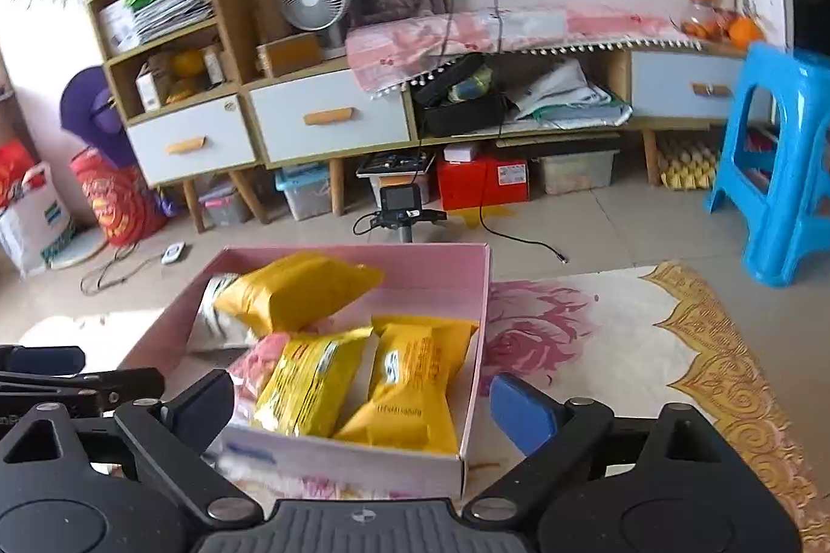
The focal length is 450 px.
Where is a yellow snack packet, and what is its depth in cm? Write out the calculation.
Location: (301, 288)
Endpoints: (284, 258), (313, 323)
Size in pixels = sqrt((313 - 284)^2 + (323 - 258)^2) = 71 px
Actual size: about 5.3 cm
Distance = focal length * actual size / size in pixels = 450 * 5.3 / 71 = 33.6 cm
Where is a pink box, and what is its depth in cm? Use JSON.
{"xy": [439, 280], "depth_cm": 37.1}
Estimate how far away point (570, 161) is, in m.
1.021
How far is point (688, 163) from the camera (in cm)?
100.3
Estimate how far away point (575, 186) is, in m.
1.059
